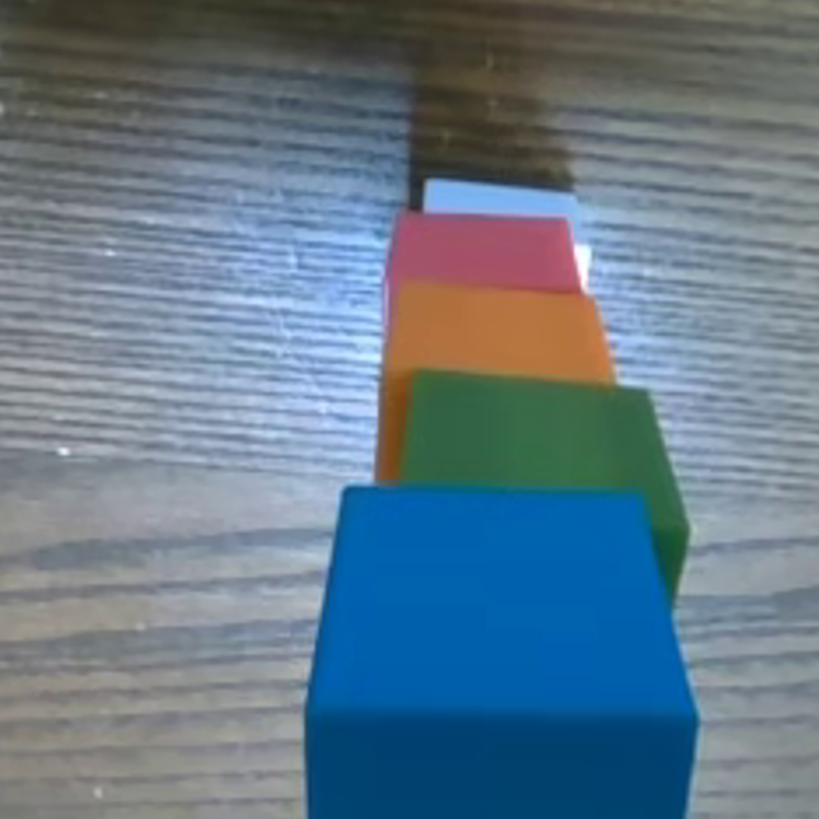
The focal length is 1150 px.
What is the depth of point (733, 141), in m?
0.194
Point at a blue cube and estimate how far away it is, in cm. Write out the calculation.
Location: (502, 722)
Edges: (313, 682), (687, 682)
Size in the image = 687 - 313 = 374 px
Actual size ~ 2.8 cm
Distance = focal length * actual size / size in the image = 1150 * 2.8 / 374 = 8.6 cm
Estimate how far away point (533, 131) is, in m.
0.192
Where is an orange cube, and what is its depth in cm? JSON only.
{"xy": [463, 330], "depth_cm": 13.2}
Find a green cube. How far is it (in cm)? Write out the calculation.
Location: (502, 435)
Edges: (412, 390), (680, 503)
Size in the image = sqrt((680 - 412)**2 + (503 - 390)**2) = 291 px
Actual size ~ 3.0 cm
Distance = focal length * actual size / size in the image = 1150 * 3.0 / 291 = 11.9 cm
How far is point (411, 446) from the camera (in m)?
0.116
